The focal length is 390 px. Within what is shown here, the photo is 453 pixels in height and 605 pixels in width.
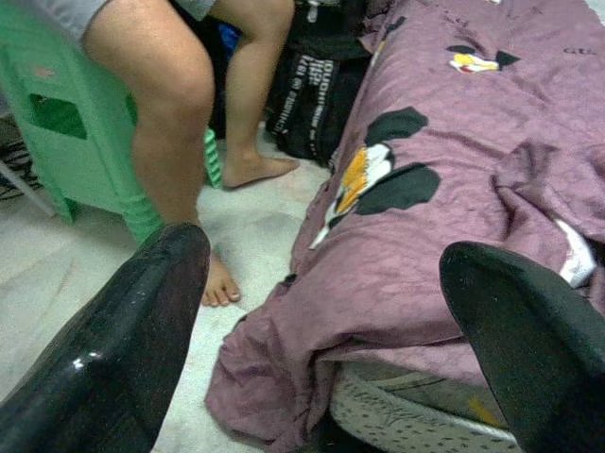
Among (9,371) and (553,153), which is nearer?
(553,153)

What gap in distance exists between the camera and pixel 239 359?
26.09 inches

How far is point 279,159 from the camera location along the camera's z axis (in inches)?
44.20

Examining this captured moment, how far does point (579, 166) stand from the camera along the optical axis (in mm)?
339

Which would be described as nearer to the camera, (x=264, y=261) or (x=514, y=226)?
(x=514, y=226)

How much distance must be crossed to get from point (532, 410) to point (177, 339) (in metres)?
0.070

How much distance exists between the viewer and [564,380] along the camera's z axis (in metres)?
0.061

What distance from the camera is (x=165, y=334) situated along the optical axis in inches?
2.84

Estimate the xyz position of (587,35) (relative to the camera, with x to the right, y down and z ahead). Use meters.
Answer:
(0.583, -0.395, 0.775)

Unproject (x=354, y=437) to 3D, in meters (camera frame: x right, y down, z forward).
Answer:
(0.057, 0.237, 0.425)

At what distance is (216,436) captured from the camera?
0.643 metres

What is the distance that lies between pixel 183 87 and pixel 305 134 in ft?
2.129

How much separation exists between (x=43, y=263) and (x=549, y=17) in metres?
1.325

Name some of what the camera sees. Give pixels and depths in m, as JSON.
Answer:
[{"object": "stool", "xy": [67, 131], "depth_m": 0.826}, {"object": "bag", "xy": [318, 93], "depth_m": 1.094}]

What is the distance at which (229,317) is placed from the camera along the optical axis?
2.643ft

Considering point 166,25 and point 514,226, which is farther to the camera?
point 166,25

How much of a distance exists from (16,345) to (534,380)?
0.959 m

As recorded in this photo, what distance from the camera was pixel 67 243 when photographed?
3.163 ft
